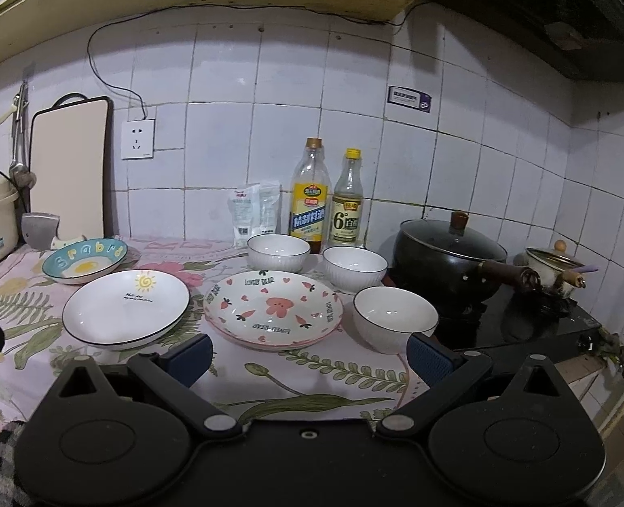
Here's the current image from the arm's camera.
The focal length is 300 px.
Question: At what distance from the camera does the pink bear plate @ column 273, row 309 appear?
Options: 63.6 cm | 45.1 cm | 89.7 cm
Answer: 45.1 cm

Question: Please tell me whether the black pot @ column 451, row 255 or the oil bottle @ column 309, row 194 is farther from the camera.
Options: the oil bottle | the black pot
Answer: the oil bottle

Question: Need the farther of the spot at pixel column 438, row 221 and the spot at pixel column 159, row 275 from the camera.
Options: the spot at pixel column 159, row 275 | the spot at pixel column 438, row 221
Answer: the spot at pixel column 438, row 221

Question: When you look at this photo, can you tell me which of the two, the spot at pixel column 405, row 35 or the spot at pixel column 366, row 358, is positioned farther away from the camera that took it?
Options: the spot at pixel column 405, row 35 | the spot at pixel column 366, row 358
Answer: the spot at pixel column 405, row 35

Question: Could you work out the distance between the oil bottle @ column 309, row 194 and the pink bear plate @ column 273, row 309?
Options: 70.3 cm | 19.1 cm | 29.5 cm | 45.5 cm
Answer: 29.5 cm

